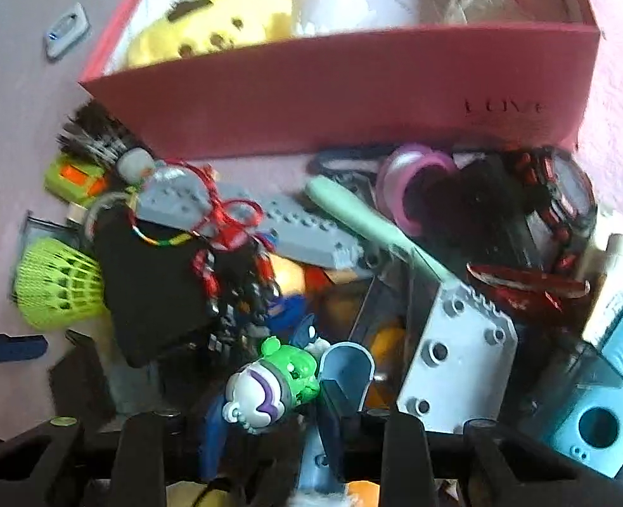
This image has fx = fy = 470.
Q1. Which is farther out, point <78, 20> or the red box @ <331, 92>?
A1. point <78, 20>

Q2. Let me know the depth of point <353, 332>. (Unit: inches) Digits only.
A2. 8.1

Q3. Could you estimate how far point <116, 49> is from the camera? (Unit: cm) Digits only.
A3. 27.4

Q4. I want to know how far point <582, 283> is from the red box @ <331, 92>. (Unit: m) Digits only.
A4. 0.148

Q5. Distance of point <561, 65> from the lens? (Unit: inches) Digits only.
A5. 6.9

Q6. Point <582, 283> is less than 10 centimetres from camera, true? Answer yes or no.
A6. No

